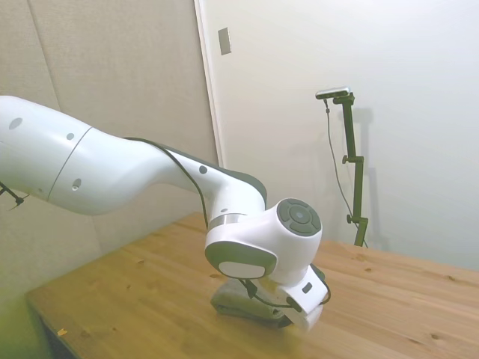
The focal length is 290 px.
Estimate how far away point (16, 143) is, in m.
0.316
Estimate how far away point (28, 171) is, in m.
0.325
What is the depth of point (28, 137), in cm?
32.0
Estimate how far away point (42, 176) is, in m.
0.329
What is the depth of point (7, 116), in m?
0.318
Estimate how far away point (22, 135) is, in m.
0.318
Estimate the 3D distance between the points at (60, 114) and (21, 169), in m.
0.078
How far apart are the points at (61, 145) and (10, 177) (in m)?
0.066
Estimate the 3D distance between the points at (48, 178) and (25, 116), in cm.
7.3
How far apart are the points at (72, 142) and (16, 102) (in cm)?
7.4
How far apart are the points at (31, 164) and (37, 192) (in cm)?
3.9
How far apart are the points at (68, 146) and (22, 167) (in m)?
0.050
